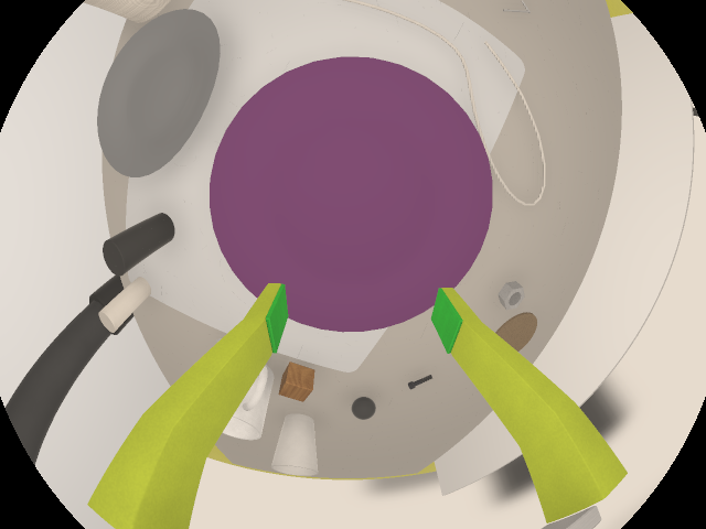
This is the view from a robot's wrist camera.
1. Range to the cylinder @ [137, 243], in centimetres?
14.9 cm
2. How far does the ball @ [363, 408] lie from the point of view of this shot, in centimetres?
31.4 cm
3. Would you say the plate @ [351, 193] or the bolt @ [415, 382] is farther from the camera?
the bolt
4. Farther one, the surface at [509, 197] or the nut @ [507, 292]?
the nut @ [507, 292]
5. The cube @ [297, 381] closer than the surface at [371, 256]? (Y/N)
N
